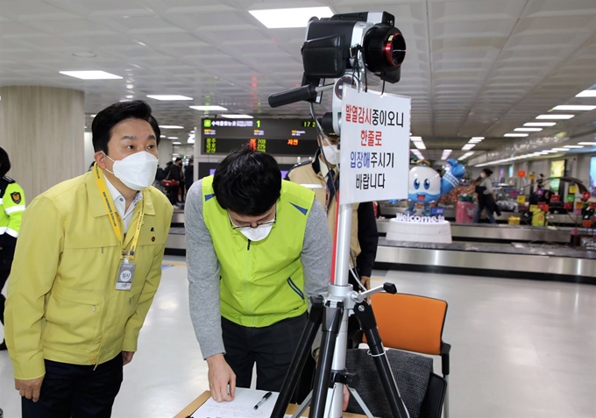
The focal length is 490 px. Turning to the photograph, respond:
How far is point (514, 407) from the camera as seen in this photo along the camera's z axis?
3.41m

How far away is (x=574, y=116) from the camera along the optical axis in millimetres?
11375

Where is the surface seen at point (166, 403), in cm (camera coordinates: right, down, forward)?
(-90, 134, 337)

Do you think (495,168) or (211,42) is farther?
(495,168)

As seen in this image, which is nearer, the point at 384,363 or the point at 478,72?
the point at 384,363

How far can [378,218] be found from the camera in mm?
13719

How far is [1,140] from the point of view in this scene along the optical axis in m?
9.75

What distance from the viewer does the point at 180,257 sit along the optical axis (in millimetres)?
9578

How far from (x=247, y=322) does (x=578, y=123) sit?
13545mm

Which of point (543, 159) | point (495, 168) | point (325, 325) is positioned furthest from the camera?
point (495, 168)

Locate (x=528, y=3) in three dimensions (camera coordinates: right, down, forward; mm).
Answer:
(1991, -1776, 4227)

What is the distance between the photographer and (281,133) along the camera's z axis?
35.8 feet

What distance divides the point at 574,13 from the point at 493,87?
379cm

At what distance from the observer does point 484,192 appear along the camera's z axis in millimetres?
13922

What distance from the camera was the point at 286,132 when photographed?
10.9 meters

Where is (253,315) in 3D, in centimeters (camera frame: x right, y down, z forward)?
(-16, 39, 180)

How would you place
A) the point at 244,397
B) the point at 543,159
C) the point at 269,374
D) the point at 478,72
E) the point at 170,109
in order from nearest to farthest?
1. the point at 244,397
2. the point at 269,374
3. the point at 478,72
4. the point at 170,109
5. the point at 543,159

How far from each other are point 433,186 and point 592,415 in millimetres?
6783

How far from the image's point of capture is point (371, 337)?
1.26 m

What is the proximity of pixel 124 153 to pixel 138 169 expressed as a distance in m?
0.08

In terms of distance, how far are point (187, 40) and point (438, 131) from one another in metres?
12.4

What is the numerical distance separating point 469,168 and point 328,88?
2171 inches

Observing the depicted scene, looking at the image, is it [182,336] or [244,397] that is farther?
[182,336]
